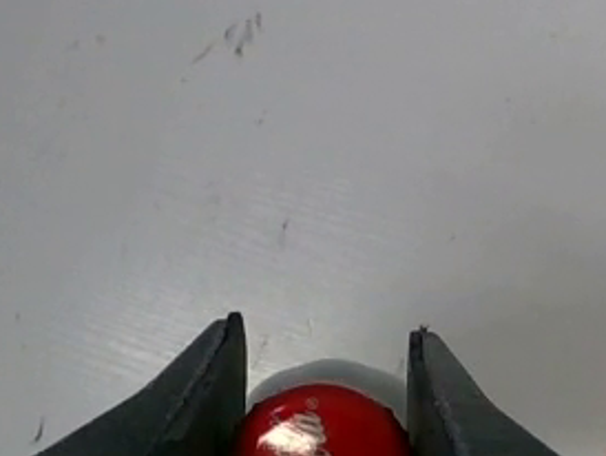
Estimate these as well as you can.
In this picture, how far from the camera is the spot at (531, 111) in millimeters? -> 431 millimeters.
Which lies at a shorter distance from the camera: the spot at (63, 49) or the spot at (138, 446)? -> The spot at (138, 446).
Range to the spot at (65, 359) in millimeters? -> 409 millimeters.
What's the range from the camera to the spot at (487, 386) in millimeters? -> 395 millimeters.
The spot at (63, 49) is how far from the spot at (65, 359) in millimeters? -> 159 millimeters.
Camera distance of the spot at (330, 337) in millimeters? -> 405 millimeters.
